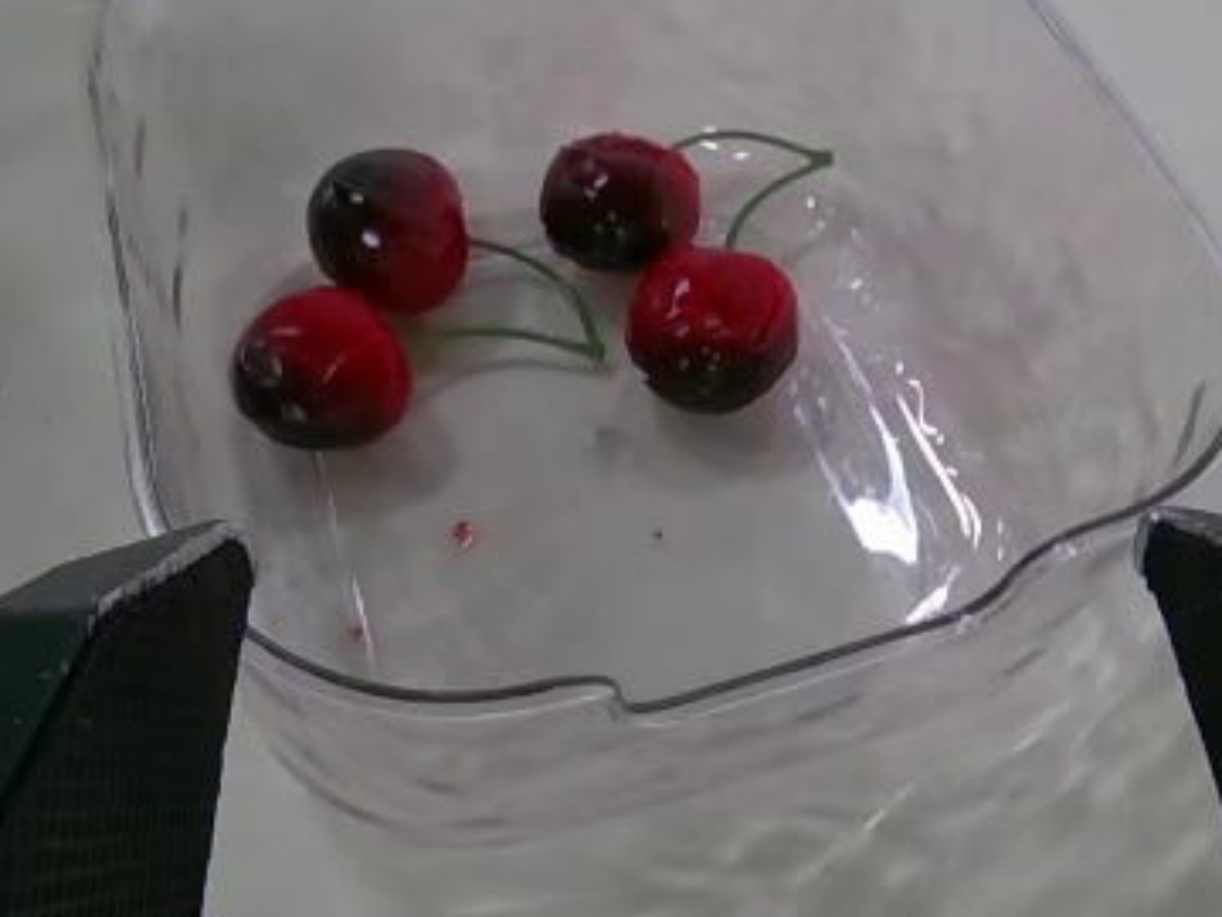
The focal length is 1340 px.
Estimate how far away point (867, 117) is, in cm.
29.8
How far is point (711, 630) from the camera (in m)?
0.231
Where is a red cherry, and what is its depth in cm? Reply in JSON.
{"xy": [320, 365], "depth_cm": 23.1}
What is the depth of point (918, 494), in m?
0.246
